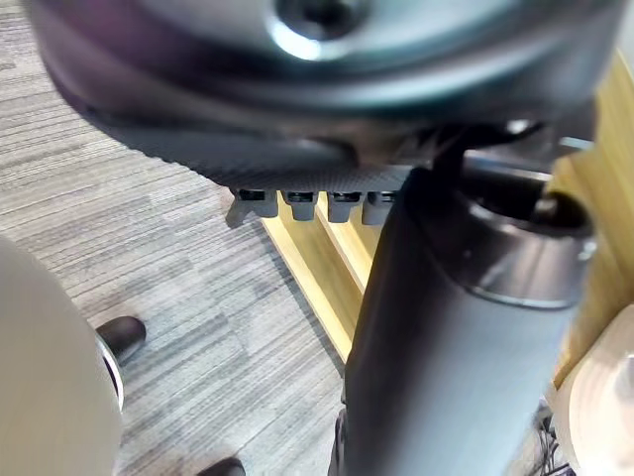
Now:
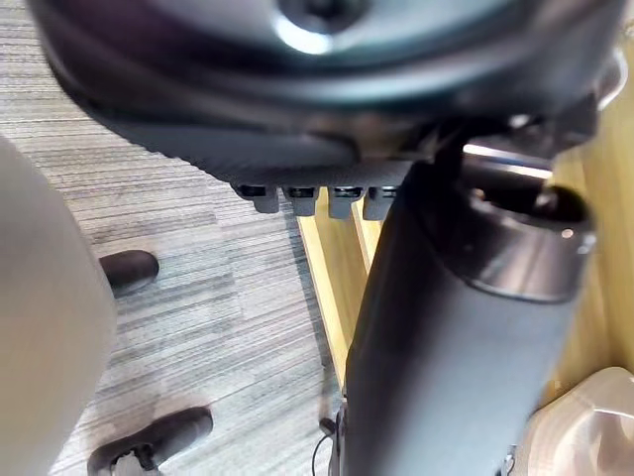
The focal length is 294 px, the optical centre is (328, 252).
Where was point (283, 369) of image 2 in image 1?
[302, 394]
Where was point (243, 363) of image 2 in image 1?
[259, 401]
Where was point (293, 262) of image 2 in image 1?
[283, 283]
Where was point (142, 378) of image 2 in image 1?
[159, 446]
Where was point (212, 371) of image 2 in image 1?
[229, 418]
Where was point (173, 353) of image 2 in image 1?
[185, 412]
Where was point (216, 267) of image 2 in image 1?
[205, 311]
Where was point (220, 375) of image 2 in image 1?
[239, 420]
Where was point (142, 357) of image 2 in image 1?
[153, 425]
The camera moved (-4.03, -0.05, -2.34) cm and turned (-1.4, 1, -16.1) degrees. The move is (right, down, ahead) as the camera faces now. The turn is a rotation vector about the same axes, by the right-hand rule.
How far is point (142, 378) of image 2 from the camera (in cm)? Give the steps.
Match in image 1: (159, 446)
Lens distortion: small
With the camera's turn undone = (159, 446) rotated by (1.4, -1, 16.1) degrees = (108, 383)
Parallax in x = 108 - 142 = -34 px
Pixels from centre = 108 - 328 = -220 px
Depth = (focal length × move right - pixels from centre × move ahead) / parallax = (294 × (-4.03) - (-220) × (-2.34)) / (-34) = (-1184.82 - 514.8) / (-34) = -1699.62 / (-34) = 50.0 cm
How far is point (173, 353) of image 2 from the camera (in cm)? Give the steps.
Match in image 1: (185, 412)
Lens distortion: small
With the camera's turn undone = (185, 412) rotated by (1.4, -1, 16.1) degrees = (142, 358)
Parallax in x = 142 - 173 = -31 px
Pixels from centre = 142 - 328 = -186 px
Depth = (focal length × move right - pixels from centre × move ahead) / parallax = (294 × (-4.03) - (-186) × (-2.34)) / (-31) = (-1184.82 - 435.24) / (-31) = -1620.06 / (-31) = 52.3 cm
